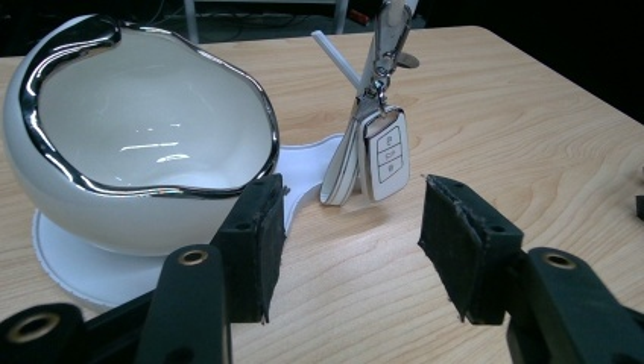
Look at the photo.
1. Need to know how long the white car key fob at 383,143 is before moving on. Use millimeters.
63 millimeters
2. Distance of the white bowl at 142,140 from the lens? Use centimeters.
22 centimeters
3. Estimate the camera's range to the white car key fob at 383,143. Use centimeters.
23 centimeters
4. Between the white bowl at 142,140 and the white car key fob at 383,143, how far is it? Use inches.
6 inches
